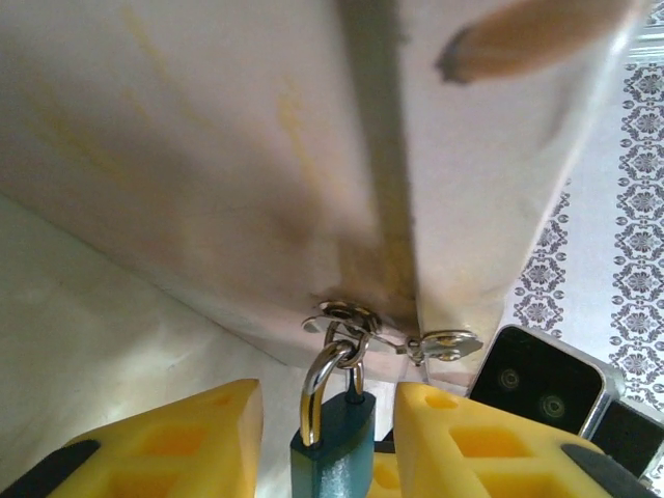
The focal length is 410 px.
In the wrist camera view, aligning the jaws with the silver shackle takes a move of 0.1 inches right and 0.4 inches up.
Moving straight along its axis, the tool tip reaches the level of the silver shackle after 0.3 inches.
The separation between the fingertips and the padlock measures 0.3 inches.
